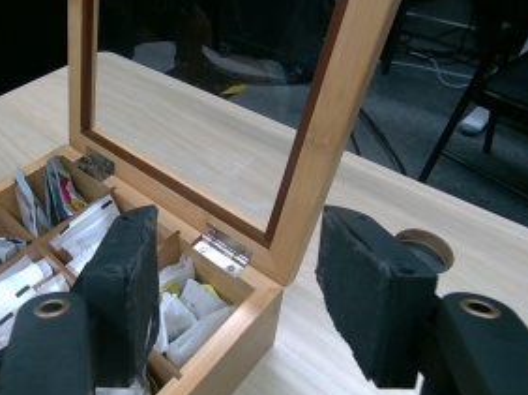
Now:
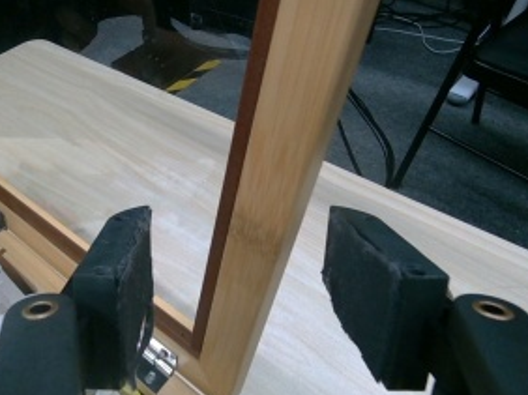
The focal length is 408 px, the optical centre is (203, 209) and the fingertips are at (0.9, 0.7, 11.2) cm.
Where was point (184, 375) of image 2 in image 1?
[255, 266]
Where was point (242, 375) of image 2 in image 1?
[300, 258]
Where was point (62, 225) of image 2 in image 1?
[164, 169]
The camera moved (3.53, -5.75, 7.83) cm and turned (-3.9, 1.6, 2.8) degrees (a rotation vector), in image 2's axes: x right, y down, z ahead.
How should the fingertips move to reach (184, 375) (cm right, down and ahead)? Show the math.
Same point in image 1: (255, 266)
Lens distortion: small
With the camera's turn undone = (255, 266) rotated by (3.9, -1.6, -2.8) degrees = (245, 235)
Parallax in y = 235 - 375 = -140 px
Pixels from centre = 235 - 209 = 26 px
Depth = (focal length * move down - pixels from centre * move ahead) / parallax = (408 * (-5.75) - 26 * 7.83) / (-140) = (-2346 - 203.58) / (-140) = -2549.58 / (-140) = 18.2 cm
Right of the camera = (x - centre x) * depth / focal length = (184 - 203) * 18.2 / 408 = -0.8 cm
Down from the camera = (y - centre y) * depth / focal length = (375 - 209) * 18.2 / 408 = 7.4 cm
Offset = (right, down, depth) - fingertips = (-0.8, 7.4, 18.2) - (0.9, 0.7, 11.2) = (-1.7, 6.7, 7.0) cm
If I closed now, would that point be between the fingertips? no
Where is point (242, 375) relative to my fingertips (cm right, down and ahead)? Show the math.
Same point in image 1: (300, 258)
Lens distortion: small
With the camera's turn undone = (300, 258) rotated by (3.9, -1.6, -2.8) degrees = (289, 225)
Parallax in y = 225 - 375 = -150 px
Pixels from centre = 225 - 209 = 16 px
Depth = (focal length * move down - pixels from centre * move ahead) / parallax = (408 * (-5.75) - 16 * 7.83) / (-150) = (-2346 - 125.28) / (-150) = -2471.28 / (-150) = 16.5 cm
Right of the camera = (x - centre x) * depth / focal length = (242 - 203) * 16.5 / 408 = 1.6 cm
Down from the camera = (y - centre y) * depth / focal length = (375 - 209) * 16.5 / 408 = 6.7 cm
Offset = (right, down, depth) - fingertips = (1.6, 6.7, 16.5) - (0.9, 0.7, 11.2) = (0.7, 6.0, 5.3) cm
If I closed now, would that point be between the fingertips? no
